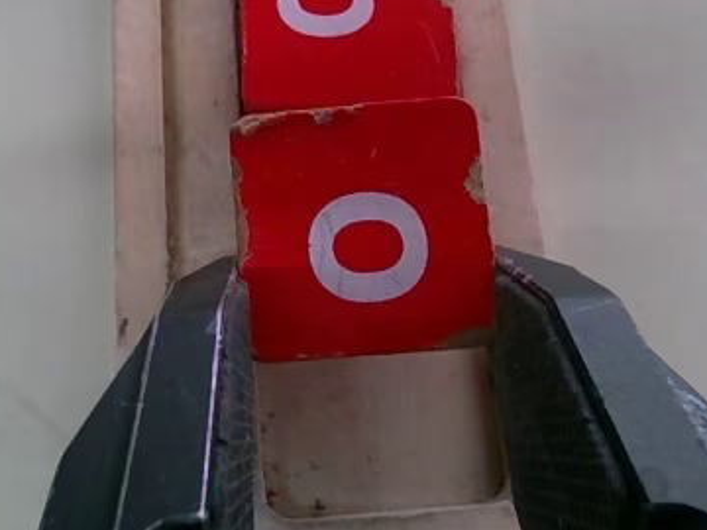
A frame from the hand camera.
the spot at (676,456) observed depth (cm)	6.5
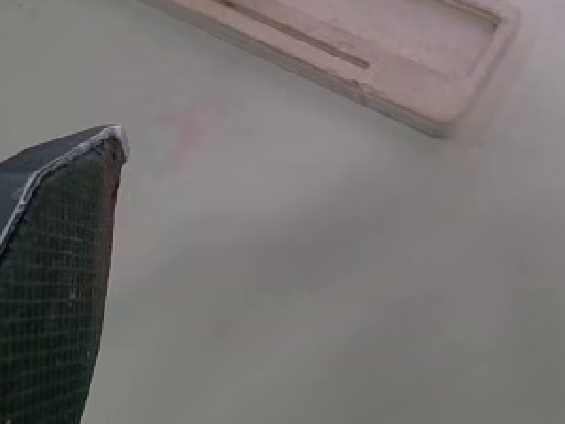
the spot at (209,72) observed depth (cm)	21.9
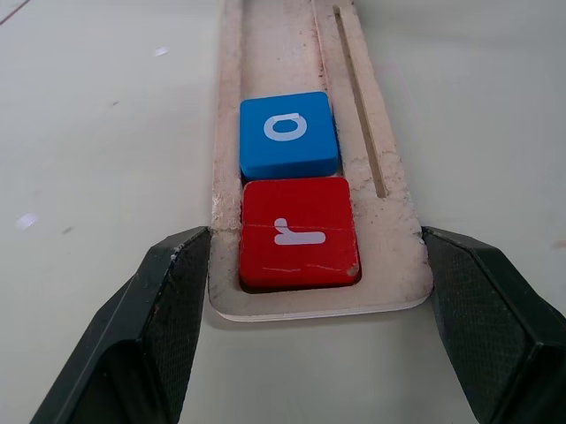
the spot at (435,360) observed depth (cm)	8.9
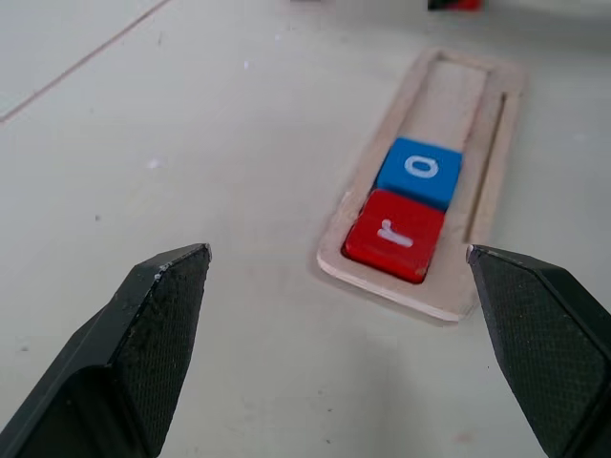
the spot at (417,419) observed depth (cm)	11.2
